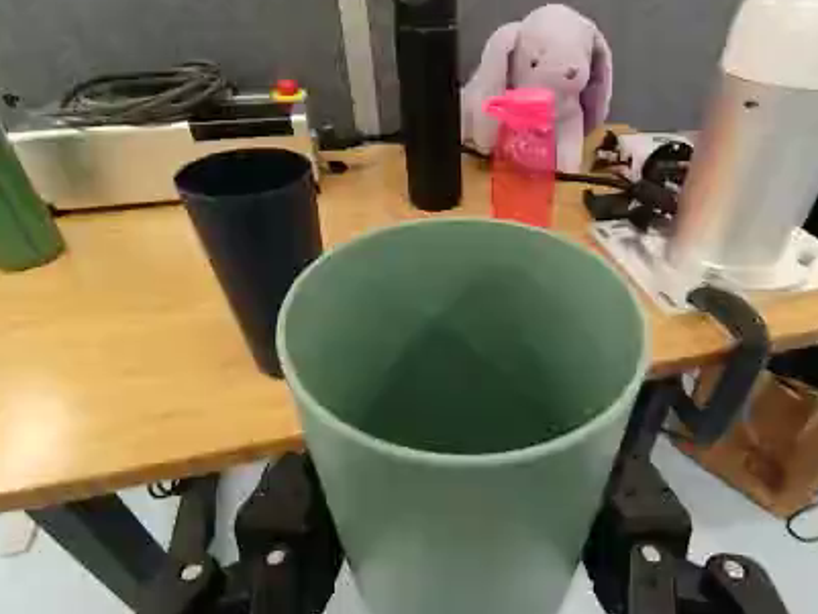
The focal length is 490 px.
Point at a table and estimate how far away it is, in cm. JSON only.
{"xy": [43, 388], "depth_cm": 40.2}
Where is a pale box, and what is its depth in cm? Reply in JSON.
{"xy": [113, 168], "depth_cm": 59.7}
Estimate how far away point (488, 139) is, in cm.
72.1
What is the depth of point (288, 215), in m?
0.322
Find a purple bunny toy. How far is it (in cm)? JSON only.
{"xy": [555, 64], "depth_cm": 62.9}
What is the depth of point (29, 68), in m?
0.671
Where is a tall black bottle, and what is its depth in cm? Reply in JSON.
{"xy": [425, 103], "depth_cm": 56.0}
